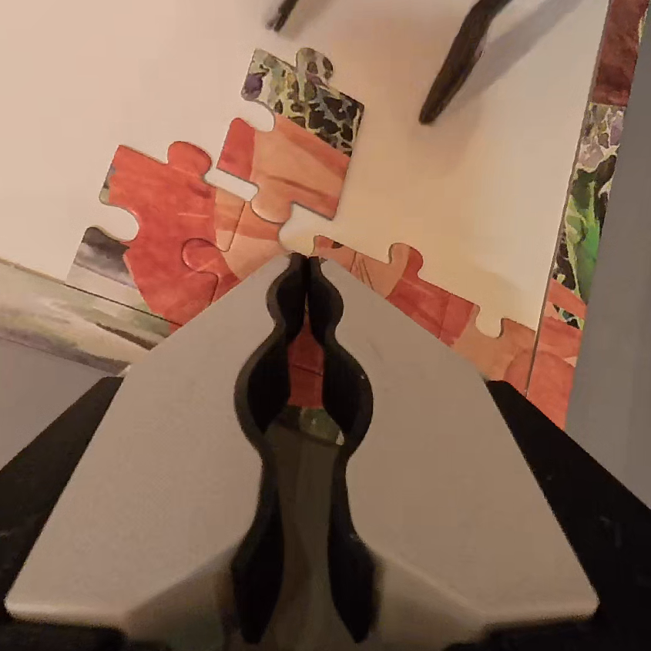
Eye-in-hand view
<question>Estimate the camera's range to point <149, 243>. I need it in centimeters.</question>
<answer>14.2cm</answer>
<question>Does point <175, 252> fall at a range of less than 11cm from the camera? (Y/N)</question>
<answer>N</answer>
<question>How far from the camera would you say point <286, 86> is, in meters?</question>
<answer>0.159m</answer>
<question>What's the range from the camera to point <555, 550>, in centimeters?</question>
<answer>7.1cm</answer>
